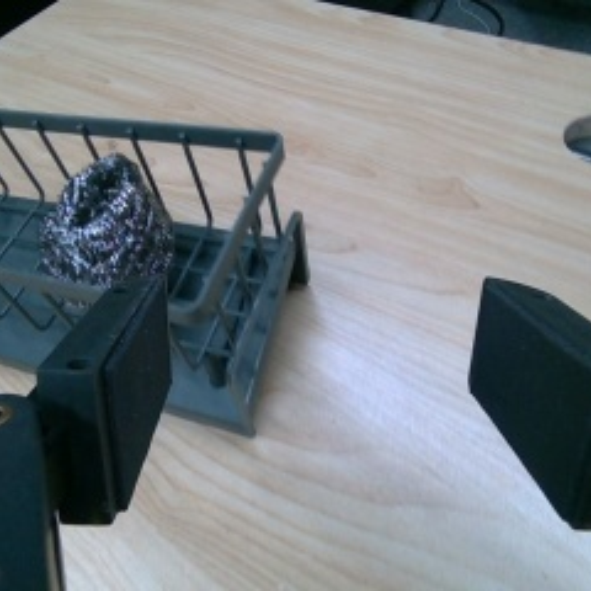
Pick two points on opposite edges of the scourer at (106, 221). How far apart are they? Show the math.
True size: about 5.2 cm
Opposite edges: (43, 221), (171, 221)
Size in the image = 171 - 43 = 128 px
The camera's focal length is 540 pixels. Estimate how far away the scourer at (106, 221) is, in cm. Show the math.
Distance = focal length * true size / size in the image = 540 * 5.2 / 128 = 21.9 cm
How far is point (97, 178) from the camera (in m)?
0.223
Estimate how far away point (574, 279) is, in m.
0.274
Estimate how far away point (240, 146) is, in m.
0.223
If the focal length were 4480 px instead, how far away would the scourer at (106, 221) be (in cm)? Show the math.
Distance = focal length * true size / size in the image = 4480 * 5.2 / 128 = 182.0 cm
